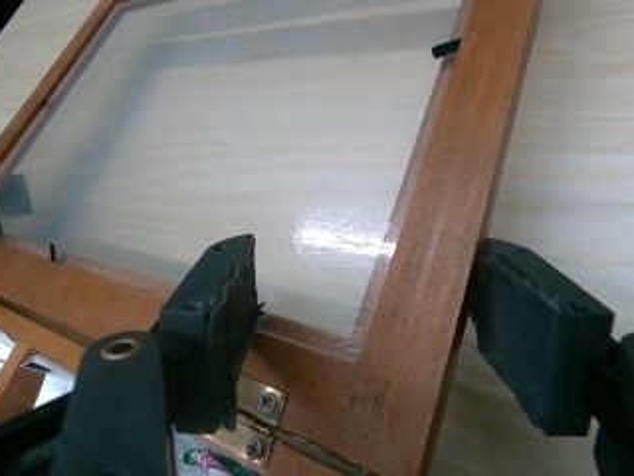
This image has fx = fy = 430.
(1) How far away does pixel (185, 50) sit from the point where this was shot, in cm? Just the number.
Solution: 27.9
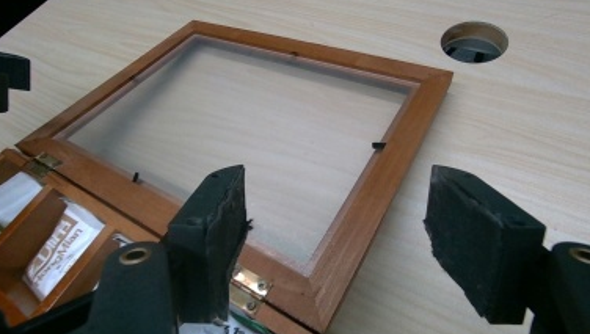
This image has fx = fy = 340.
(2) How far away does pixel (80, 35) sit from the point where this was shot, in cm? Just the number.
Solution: 41.1
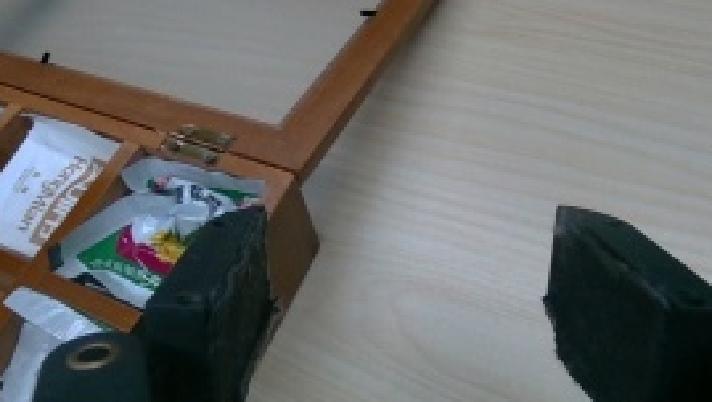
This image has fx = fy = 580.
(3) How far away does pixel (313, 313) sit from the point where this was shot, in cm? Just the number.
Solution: 22.6
